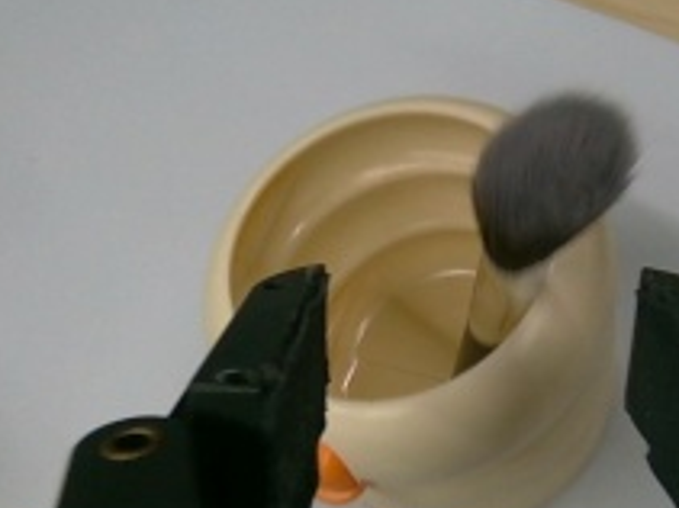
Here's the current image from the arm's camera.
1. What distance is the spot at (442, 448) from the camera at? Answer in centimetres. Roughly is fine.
around 14 centimetres
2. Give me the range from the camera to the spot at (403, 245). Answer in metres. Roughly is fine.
around 0.22 metres
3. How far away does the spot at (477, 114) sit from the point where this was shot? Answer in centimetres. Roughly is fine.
around 17 centimetres
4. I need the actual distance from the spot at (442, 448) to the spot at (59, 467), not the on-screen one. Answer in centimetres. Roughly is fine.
around 20 centimetres
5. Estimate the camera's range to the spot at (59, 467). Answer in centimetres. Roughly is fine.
around 28 centimetres
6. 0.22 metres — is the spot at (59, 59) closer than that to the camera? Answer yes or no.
no
